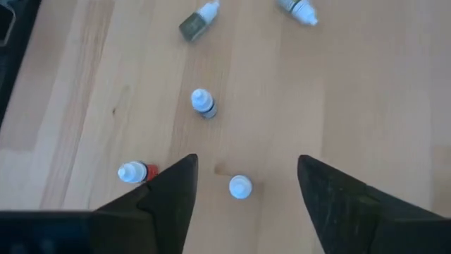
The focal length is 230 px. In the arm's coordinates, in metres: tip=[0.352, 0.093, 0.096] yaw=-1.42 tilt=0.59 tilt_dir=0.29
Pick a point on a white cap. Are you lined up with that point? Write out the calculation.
White cap: pixel (240, 184)
Going straight down, the gripper lands at: (245, 172)
Gap right in the picture ≈ -0.005 m
Gap up in the picture ≈ -0.010 m
Picture right, in the arm's axes = (cos(yaw), sin(yaw)) = (cos(-1.42), sin(-1.42)) = (0.150, -0.989)
Picture up, in the arm's axes = (-sin(yaw), cos(yaw)) = (0.989, 0.150)
Move = gap right × picture right + gap up × picture up = -0.005 × (0.150, -0.989) + (-0.010) × (0.989, 0.150) = (-0.011, 0.003) m
Target = tip + move = (0.352, 0.093) + (-0.011, 0.003) = (0.341, 0.096) m
Length of the move = √((-0.011)² + 0.003²) = 0.011 m
Lined up (within 0.02 m)? 0.011 < 0.02, so yes
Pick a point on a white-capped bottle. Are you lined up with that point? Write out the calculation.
White-capped bottle: pixel (303, 15)
Going straight down, the gripper lands at: (245, 172)
Gap right in the picture ≈ 0.058 m
Gap up in the picture ≈ 0.147 m
Picture right, in the arm's axes = (cos(yaw), sin(yaw)) = (cos(-1.42), sin(-1.42)) = (0.150, -0.989)
Picture up, in the arm's axes = (-sin(yaw), cos(yaw)) = (0.989, 0.150)
Move = gap right × picture right + gap up × picture up = 0.058 × (0.150, -0.989) + 0.147 × (0.989, 0.150) = (0.154, -0.035) m
Target = tip + move = (0.352, 0.093) + (0.154, -0.035) = (0.506, 0.058) m
Length of the move = √(0.154² + (-0.035)²) = 0.158 m
Lined up (within 0.02 m)? 0.158 ≥ 0.02, so no
